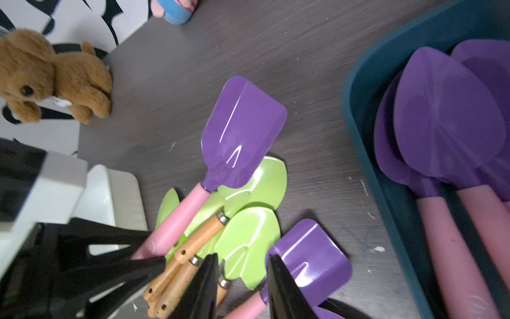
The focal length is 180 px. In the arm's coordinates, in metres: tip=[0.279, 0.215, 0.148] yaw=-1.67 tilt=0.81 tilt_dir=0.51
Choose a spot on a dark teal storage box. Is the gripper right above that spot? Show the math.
Dark teal storage box: at (358, 138)
Where the gripper would land: (303, 228)
Gap right in the image ≈ 0.058 m
Gap up in the image ≈ 0.074 m
Image right, in the arm's axes = (cos(yaw), sin(yaw)) = (cos(-1.67), sin(-1.67)) = (-0.099, -0.995)
Image up, in the arm's axes = (-sin(yaw), cos(yaw)) = (0.995, -0.099)
Move = gap right · image right + gap up · image up = 0.058 · (-0.099, -0.995) + 0.074 · (0.995, -0.099) = (0.068, -0.065) m
New position = tip + move = (0.279, 0.215) + (0.068, -0.065) = (0.347, 0.150) m
Length of the move = √(0.068² + (-0.065)²) = 0.094 m
Lined up (within 0.02 m)? 0.094 ≥ 0.02, so no
